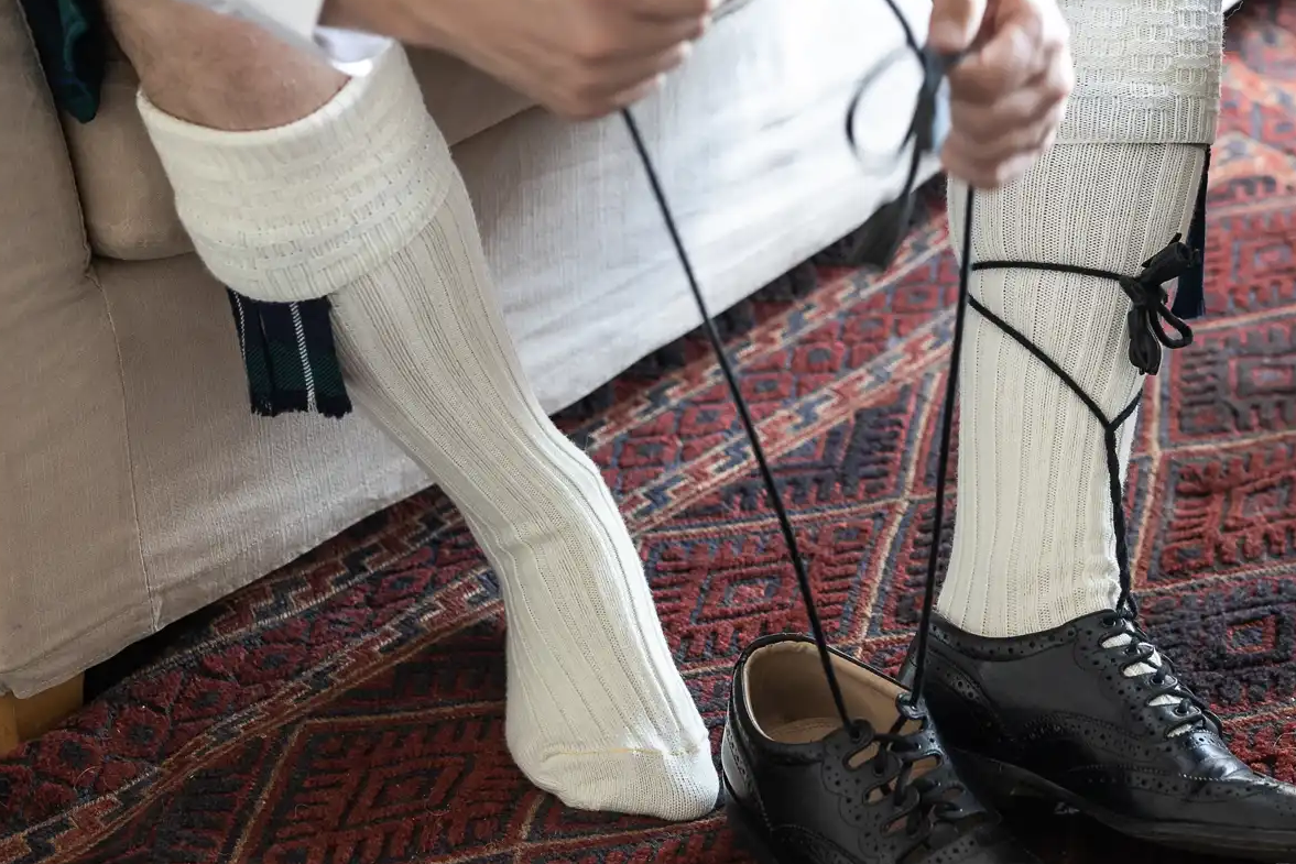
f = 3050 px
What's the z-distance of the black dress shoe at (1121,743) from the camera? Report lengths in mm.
1634
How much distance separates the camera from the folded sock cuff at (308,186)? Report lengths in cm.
153.6
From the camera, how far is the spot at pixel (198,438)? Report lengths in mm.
1758
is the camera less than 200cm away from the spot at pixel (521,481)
Yes
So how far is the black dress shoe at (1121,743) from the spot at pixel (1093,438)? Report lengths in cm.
16.4
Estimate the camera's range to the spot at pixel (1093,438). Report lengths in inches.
64.4
